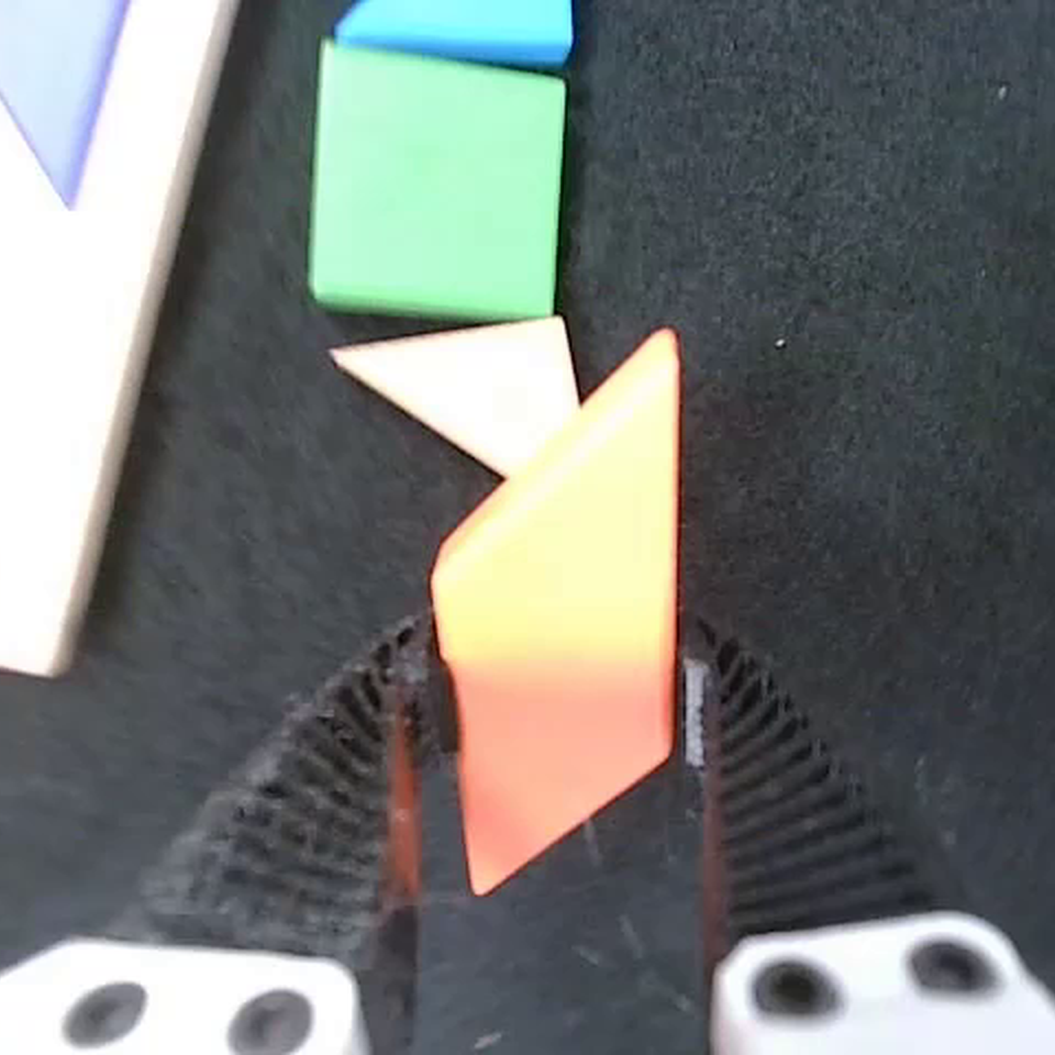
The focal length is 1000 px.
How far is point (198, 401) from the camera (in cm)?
15.4
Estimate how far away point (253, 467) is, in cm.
15.6
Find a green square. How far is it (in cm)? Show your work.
Pixel: (440, 183)
Edge pixels: (429, 312), (443, 62)
Apparent size = √((443 - 429)² + (312 - 62)²) = 250 px
Real size ≈ 3.7 cm
Depth = focal length · real size / apparent size = 1000 · 3.7 / 250 = 14.8 cm
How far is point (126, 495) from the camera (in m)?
0.153
